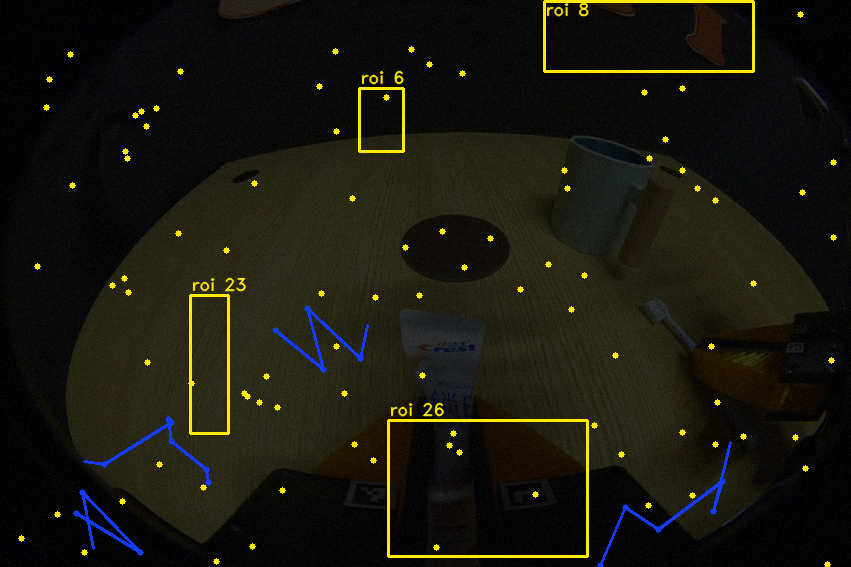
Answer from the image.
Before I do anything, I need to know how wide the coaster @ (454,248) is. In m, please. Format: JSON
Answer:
{"estimate_m": 0.088}
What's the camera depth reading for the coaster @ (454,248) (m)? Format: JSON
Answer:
{"estimate_m": 0.232}
